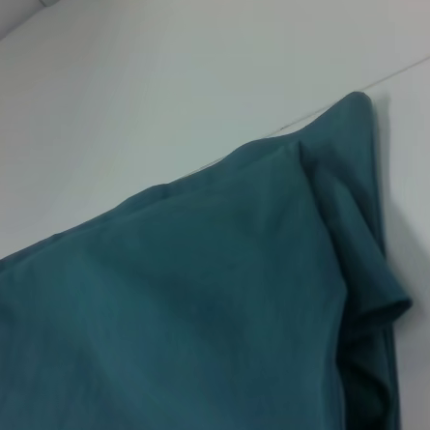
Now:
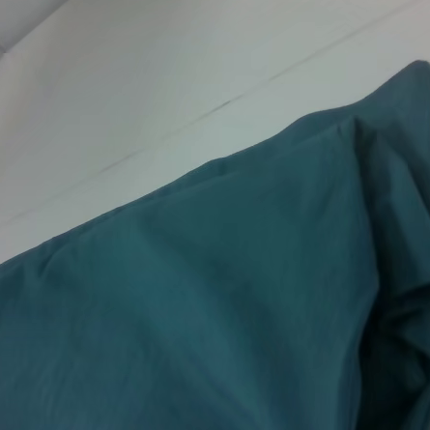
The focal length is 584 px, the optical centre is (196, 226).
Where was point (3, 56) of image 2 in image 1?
out of view
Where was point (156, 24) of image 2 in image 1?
[75, 94]
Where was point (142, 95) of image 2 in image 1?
[60, 173]
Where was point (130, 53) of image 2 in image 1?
[47, 124]
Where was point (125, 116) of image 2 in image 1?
[40, 196]
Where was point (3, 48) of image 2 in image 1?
out of view
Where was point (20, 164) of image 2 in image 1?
out of view
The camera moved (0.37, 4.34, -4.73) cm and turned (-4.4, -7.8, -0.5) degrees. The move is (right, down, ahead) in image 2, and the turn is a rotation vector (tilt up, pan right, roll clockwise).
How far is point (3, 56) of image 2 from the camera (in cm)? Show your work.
Match in image 1: out of view, so can't triangulate
Depth by eye ≈ 129.9 cm
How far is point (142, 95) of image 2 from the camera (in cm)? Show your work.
Match in image 1: (60, 173)
Lens distortion: small
Without the rotation = (60, 173) rotated by (4.4, 7.8, 0.5) degrees = (141, 128)
Disparity in y = 128 - 95 = 33 px
Pixels from centre = 128 - 226 = -98 px
Depth = (focal length · move down - pixels from centre · move ahead) / disparity = (584 · 4.34 - (-98) · (-4.73)) / 33 = (2534.56 - 463.54) / 33 = 2071.02 / 33 = 62.8 cm
